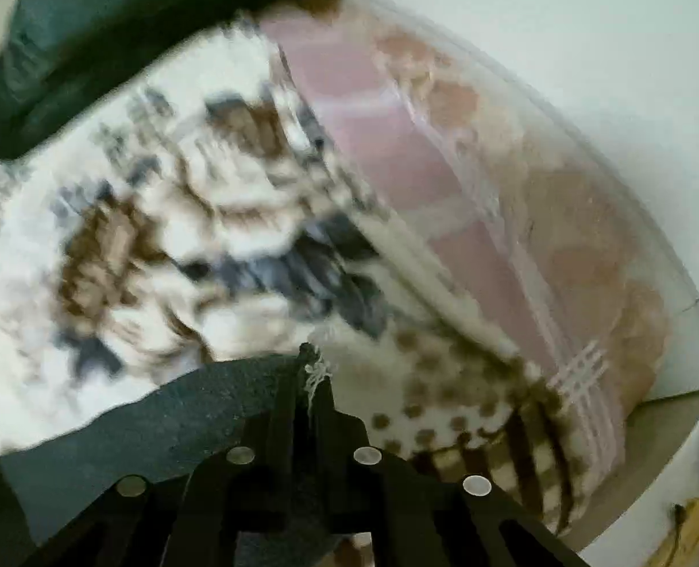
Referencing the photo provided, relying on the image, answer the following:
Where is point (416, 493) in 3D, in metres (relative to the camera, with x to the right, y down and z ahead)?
(0.014, 0.041, 0.059)

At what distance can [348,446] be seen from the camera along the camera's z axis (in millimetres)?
78

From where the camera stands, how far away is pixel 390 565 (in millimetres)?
42

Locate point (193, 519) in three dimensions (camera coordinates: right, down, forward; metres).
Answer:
(-0.026, 0.042, 0.047)

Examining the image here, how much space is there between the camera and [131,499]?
4.9 cm

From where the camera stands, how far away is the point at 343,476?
0.068m

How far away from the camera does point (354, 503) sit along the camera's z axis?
0.202 ft

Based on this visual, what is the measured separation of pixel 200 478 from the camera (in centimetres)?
5.9

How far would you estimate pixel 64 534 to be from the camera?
0.035 m

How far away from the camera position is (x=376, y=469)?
0.066 m

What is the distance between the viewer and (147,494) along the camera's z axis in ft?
0.171

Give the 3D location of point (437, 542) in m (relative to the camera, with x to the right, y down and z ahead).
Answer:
(0.017, 0.043, 0.046)
